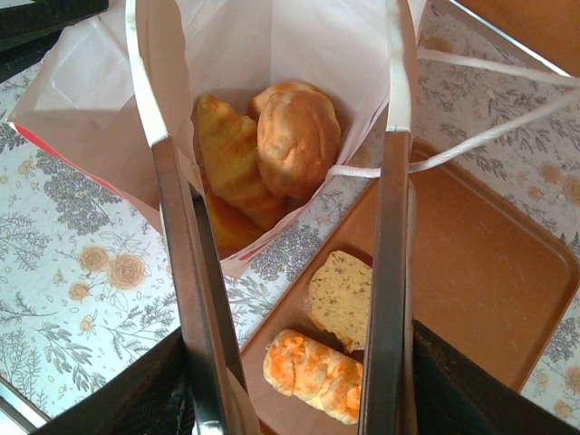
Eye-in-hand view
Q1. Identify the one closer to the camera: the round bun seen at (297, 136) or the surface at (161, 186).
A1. surface at (161, 186)

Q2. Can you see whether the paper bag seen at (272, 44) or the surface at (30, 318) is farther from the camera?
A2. surface at (30, 318)

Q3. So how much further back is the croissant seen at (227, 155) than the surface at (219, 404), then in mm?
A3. 223

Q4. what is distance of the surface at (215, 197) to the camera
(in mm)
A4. 309

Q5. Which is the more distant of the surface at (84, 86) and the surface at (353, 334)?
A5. surface at (353, 334)

